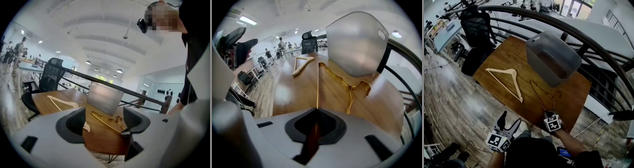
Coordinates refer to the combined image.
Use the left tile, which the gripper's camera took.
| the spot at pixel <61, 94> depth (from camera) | 42 cm |
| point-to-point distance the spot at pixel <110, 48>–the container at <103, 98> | 434 cm |
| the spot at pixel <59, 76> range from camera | 72 cm |
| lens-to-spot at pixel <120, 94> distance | 40 cm |
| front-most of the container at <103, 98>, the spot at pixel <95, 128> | The spot at pixel <95, 128> |
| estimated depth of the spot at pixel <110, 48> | 358 cm |
